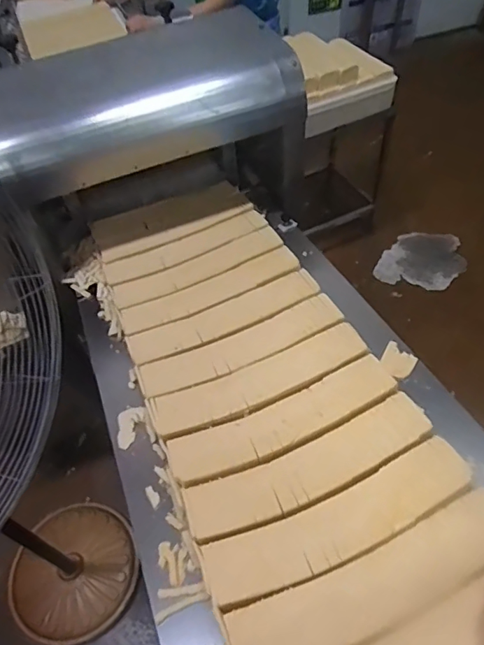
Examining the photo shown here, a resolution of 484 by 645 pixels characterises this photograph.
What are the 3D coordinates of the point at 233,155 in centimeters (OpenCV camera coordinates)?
(-2.1, -42.8, 124.9)

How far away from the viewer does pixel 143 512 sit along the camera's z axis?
27.90 inches

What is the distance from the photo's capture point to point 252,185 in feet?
4.51

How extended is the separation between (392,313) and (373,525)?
5.383 feet

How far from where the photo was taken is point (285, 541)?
1.932 ft

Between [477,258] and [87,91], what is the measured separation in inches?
78.43

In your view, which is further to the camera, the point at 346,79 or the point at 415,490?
the point at 346,79

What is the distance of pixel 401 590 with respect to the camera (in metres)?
0.54

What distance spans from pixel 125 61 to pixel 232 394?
2.960 feet

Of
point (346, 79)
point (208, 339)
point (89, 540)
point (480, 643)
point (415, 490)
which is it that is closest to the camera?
point (480, 643)

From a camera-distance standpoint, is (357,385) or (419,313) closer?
(357,385)

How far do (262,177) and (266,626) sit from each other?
111.6 centimetres

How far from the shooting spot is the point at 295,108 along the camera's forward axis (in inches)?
42.10

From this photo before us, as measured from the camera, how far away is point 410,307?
2.15 meters

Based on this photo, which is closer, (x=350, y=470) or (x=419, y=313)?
(x=350, y=470)

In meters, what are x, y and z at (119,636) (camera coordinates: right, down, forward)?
(-0.385, 0.987, 1.434)

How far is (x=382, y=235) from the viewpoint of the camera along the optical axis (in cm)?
248.0

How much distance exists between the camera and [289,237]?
114.8cm

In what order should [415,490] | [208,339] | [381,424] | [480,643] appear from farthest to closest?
[208,339] → [381,424] → [415,490] → [480,643]

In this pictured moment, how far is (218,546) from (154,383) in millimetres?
304

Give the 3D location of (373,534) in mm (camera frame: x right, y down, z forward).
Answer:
(166, 267, 585)

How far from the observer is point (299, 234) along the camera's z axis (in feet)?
3.79

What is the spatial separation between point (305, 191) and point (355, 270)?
456 millimetres
